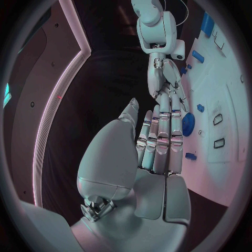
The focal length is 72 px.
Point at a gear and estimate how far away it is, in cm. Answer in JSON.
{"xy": [188, 124], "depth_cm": 16.2}
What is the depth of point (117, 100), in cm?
69.0
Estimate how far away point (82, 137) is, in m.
0.664
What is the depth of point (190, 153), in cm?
13.0
